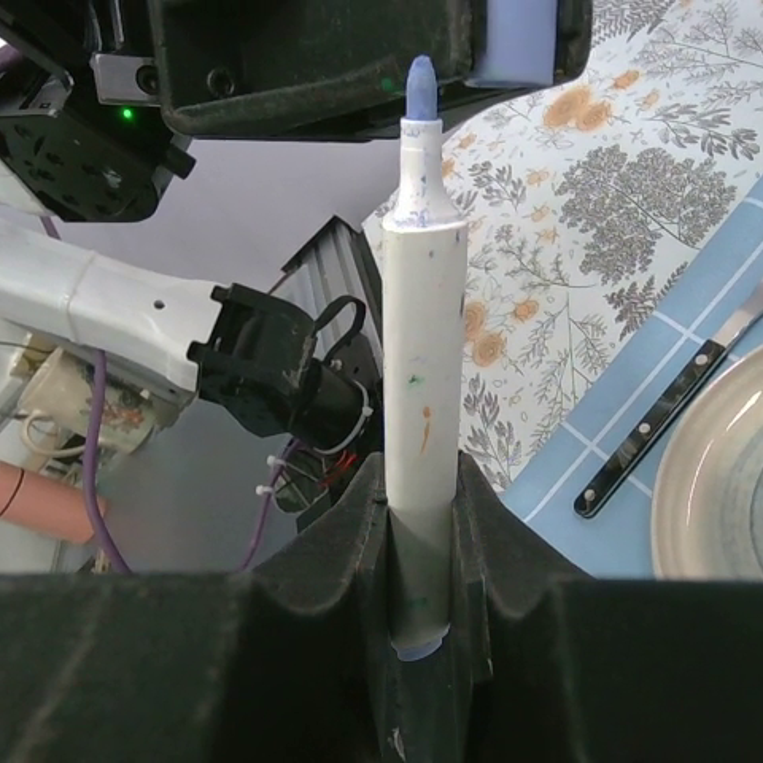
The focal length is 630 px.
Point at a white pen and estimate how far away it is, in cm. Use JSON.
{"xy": [426, 382], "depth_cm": 9.8}
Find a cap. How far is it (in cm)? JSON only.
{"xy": [520, 40], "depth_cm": 8.2}
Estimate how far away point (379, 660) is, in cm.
9.2
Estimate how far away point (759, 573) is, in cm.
26.2
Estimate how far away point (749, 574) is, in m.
0.264
